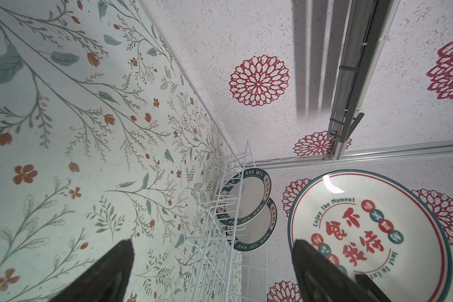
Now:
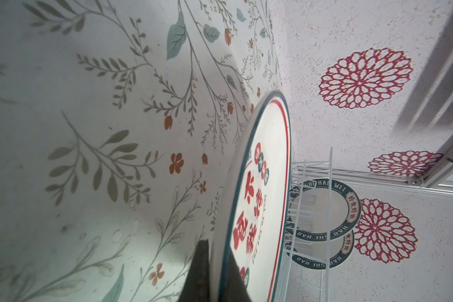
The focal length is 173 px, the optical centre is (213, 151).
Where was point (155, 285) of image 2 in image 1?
[6, 290]
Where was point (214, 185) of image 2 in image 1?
[95, 190]
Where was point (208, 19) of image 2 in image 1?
[57, 47]
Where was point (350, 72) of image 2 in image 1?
[248, 76]
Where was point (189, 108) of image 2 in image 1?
[39, 124]
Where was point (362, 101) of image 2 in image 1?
[266, 98]
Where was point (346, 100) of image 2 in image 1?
[255, 99]
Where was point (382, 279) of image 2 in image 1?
hidden
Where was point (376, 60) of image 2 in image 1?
[261, 64]
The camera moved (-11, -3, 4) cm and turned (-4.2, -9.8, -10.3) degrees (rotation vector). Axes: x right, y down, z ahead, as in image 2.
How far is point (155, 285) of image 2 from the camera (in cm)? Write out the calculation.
Match in image 1: (6, 290)
Lens distortion: small, but non-square pixels can throw off triangulation
Estimated depth ≈ 13.0 cm
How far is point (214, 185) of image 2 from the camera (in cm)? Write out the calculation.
Match in image 1: (95, 190)
Lens distortion: small
With the camera's turn undone = (95, 190) rotated by (4.2, 9.8, 10.3) degrees = (132, 157)
Parallax in x = 132 - 214 = -82 px
Pixels from centre = 132 - 213 = -81 px
Depth = (focal length × move right - pixels from centre × move ahead) / parallax = (173 × (-11) - (-81) × 4) / (-82) = (-1903 - (-324)) / (-82) = -1579 / (-82) = 19.3 cm
